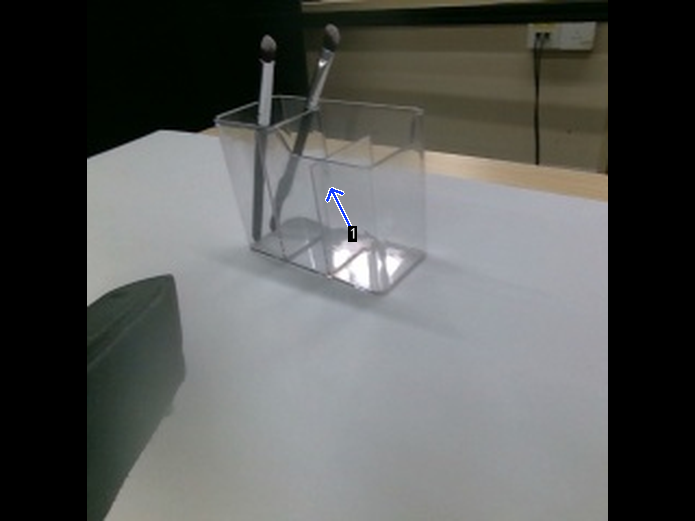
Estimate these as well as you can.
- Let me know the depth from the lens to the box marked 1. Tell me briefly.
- 0.271 metres or so.
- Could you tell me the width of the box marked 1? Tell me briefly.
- 0.131 metres wide.
